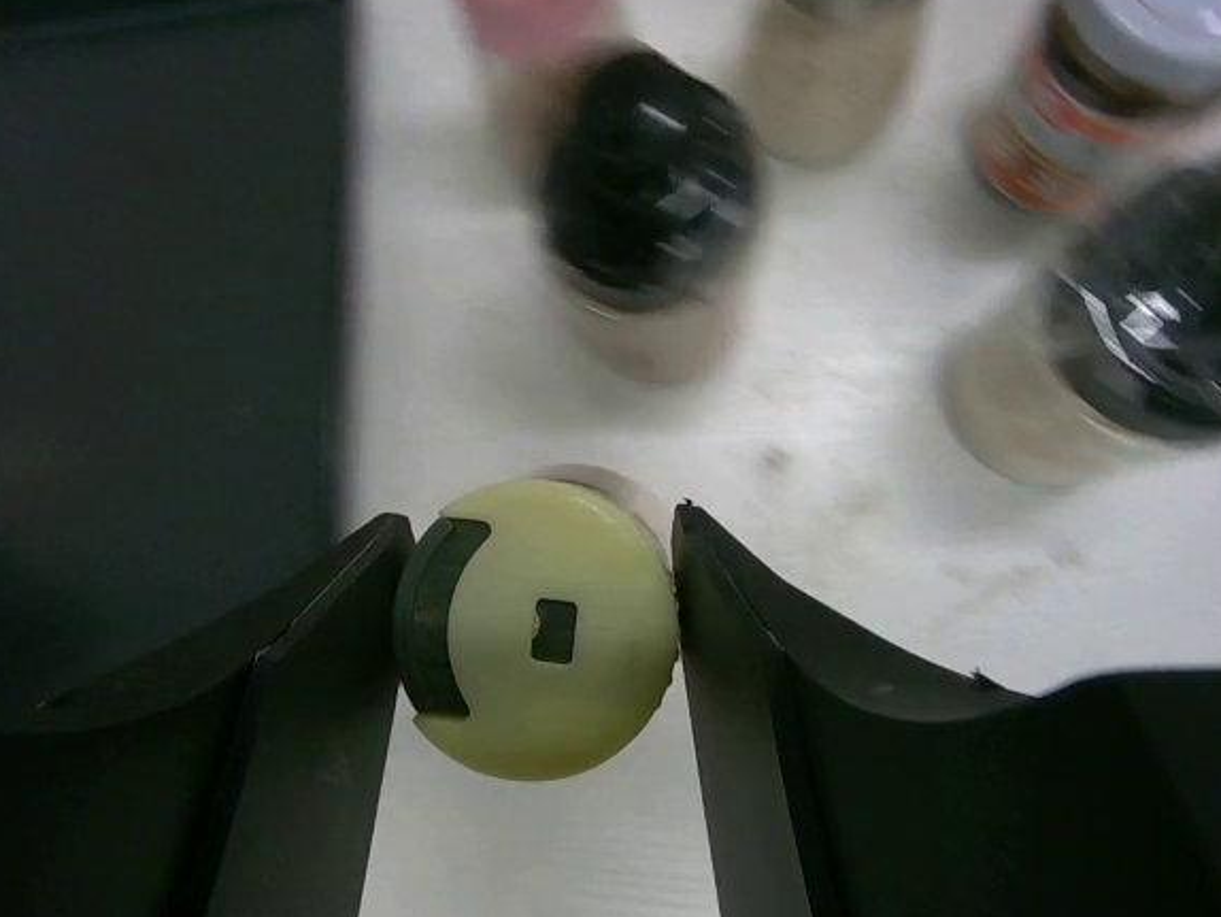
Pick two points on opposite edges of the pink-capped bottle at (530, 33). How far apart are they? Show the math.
Real span ≈ 4.6 cm
Edges: (478, 46), (623, 11)
Span in the image = √((623 − 478)² + (46 − 11)²) = 149 px
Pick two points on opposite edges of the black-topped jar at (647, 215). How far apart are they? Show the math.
Real span ≈ 5.2 cm
Edges: (542, 198), (752, 233)
Span in the image = √((752 − 542)² + (233 − 198)²) = 213 px
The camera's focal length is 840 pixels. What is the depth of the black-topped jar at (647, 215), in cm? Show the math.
Depth = focal length × real span / span in the image = 840 × 5.2 / 213 = 20.5 cm
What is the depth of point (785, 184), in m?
0.310
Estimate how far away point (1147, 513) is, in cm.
27.0
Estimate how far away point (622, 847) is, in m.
0.276
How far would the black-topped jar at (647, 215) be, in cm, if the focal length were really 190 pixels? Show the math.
Depth = focal length × real span / span in the image = 190 × 5.2 / 213 = 4.6 cm
